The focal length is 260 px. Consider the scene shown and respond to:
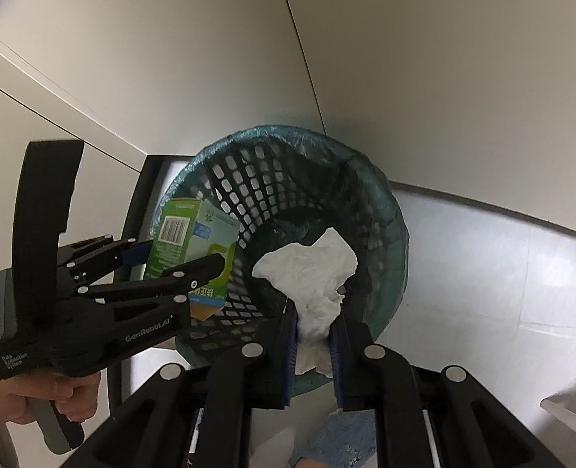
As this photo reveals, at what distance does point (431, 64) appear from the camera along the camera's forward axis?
0.462ft

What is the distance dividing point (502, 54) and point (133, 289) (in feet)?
0.88

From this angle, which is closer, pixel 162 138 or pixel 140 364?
pixel 162 138

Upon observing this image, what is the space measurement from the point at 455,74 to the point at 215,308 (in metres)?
0.25

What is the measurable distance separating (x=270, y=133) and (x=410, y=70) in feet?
0.51

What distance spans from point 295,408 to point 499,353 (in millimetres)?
427

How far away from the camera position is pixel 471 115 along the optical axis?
173 mm

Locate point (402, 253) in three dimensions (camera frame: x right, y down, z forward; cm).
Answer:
(9.6, 1.7, 20.8)

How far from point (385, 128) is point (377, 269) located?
0.14 meters

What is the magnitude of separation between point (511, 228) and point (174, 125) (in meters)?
0.63

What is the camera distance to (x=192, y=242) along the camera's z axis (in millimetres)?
173

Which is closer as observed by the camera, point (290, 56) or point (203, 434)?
point (203, 434)

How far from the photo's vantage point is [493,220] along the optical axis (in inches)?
15.53

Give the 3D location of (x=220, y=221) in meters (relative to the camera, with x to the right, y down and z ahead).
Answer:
(-0.051, -0.010, 0.193)

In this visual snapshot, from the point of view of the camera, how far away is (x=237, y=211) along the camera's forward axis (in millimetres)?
399

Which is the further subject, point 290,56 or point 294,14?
point 290,56

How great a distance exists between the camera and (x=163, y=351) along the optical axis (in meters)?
0.57

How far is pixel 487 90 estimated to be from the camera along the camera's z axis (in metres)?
0.14

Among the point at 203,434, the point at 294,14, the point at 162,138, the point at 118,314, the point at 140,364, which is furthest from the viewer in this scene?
the point at 140,364

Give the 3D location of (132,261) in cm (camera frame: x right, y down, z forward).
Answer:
(-12.2, 2.1, 17.9)

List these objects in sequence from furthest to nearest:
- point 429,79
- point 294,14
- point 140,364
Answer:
point 140,364 > point 429,79 > point 294,14

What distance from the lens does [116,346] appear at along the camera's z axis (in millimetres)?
91

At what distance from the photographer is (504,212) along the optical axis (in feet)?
1.27
